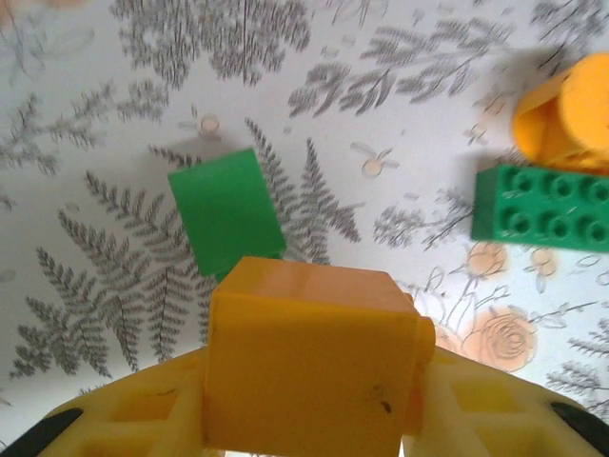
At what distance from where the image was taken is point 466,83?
0.168 meters

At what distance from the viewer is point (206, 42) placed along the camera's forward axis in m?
0.162

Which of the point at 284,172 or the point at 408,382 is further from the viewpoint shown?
the point at 284,172

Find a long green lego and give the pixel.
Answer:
[542, 205]

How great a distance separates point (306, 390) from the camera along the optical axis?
2.67 inches

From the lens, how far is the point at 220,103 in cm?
16.1

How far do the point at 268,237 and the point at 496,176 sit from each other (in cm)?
9.6

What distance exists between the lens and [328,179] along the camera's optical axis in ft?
0.536

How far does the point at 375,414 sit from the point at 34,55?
0.191 metres

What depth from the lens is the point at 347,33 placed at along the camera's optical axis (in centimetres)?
16.5

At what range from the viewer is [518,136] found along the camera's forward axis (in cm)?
16.8

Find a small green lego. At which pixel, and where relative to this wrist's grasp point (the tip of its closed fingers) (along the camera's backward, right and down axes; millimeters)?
[226, 211], offset (-35, -30, -40)

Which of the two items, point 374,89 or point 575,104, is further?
point 374,89

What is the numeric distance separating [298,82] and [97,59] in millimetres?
87

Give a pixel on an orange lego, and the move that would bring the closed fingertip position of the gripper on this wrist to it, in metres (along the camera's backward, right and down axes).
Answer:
[309, 367], offset (0.026, -0.001, -0.009)

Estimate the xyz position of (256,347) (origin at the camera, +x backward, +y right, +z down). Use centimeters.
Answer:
(-6.8, -0.9, 2.2)

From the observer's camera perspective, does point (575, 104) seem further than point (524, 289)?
No

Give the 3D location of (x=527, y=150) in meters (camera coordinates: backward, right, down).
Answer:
(-0.168, 0.100, -0.036)

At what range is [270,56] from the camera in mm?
163

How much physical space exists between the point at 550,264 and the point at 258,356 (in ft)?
0.514
